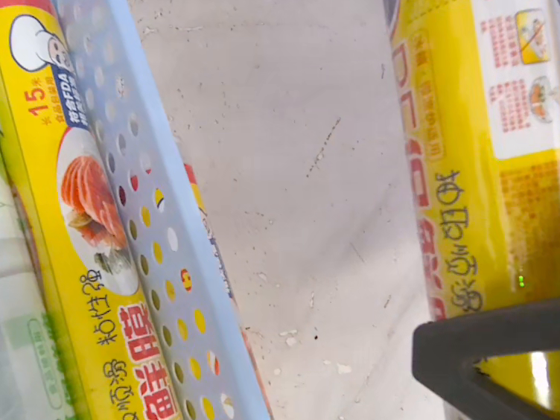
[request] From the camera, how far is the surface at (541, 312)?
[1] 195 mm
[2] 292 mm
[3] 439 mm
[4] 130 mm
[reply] [4] 130 mm
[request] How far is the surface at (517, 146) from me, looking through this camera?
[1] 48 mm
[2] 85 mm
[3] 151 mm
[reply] [3] 151 mm
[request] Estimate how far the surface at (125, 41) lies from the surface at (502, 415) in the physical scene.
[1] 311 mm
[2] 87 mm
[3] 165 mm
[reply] [3] 165 mm
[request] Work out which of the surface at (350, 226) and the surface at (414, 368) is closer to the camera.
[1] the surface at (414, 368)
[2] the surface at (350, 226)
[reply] [1] the surface at (414, 368)
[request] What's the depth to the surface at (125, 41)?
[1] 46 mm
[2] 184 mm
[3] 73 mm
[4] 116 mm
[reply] [2] 184 mm
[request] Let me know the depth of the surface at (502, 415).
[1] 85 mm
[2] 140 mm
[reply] [2] 140 mm
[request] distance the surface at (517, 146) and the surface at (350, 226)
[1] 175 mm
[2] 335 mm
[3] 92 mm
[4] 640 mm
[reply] [1] 175 mm
